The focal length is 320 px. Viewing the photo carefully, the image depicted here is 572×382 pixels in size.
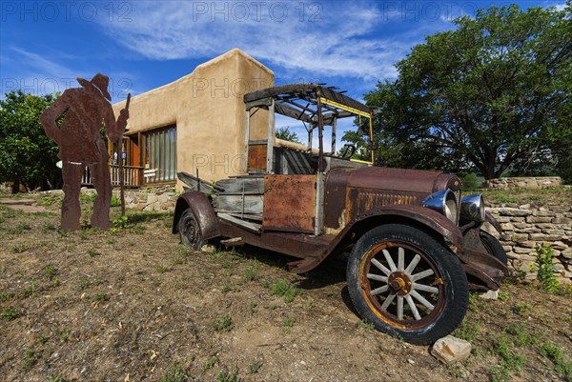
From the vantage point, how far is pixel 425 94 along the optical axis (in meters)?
14.1

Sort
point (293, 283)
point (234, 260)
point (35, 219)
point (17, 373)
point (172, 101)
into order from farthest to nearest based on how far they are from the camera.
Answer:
point (172, 101), point (35, 219), point (234, 260), point (293, 283), point (17, 373)

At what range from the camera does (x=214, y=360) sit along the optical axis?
2.33 meters

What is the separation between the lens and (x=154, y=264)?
4.25 meters

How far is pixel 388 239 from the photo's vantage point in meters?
2.73

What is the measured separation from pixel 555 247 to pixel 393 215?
4122 mm

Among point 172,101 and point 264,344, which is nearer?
point 264,344

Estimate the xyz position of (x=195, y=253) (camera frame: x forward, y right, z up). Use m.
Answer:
(4.86, -1.37, -0.96)

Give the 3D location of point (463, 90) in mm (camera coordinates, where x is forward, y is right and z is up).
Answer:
(12148, 6782, 3855)

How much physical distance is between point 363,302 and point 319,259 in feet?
1.94

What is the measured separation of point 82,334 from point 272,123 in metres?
3.03

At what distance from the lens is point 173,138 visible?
10.6 meters

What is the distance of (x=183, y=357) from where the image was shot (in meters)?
2.38

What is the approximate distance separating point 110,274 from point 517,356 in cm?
411

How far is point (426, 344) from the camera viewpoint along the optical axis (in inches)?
99.0

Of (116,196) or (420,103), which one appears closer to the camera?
(116,196)

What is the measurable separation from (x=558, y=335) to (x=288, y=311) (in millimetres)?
2532

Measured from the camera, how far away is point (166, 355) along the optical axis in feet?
7.91

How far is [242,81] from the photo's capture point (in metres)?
8.45

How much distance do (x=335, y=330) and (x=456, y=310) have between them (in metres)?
0.97

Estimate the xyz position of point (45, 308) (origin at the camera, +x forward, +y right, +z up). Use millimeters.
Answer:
(3051, -2306, -1123)

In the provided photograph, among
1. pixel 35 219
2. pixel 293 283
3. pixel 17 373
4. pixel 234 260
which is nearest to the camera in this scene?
pixel 17 373
